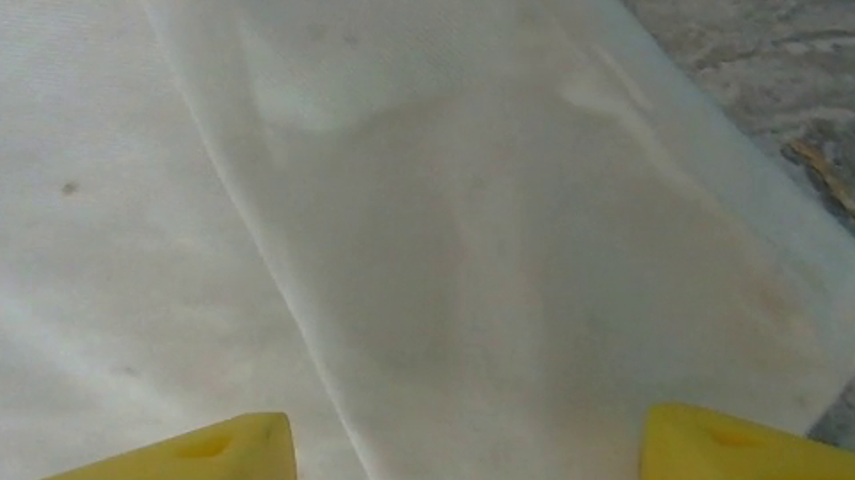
How far ahead along the tool axis is the white cloth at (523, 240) from the TCP?

1 inch

Determine whether the gripper is lined up with the white cloth to a tolerance of 0.3 inches.
A. No B. Yes

A. No

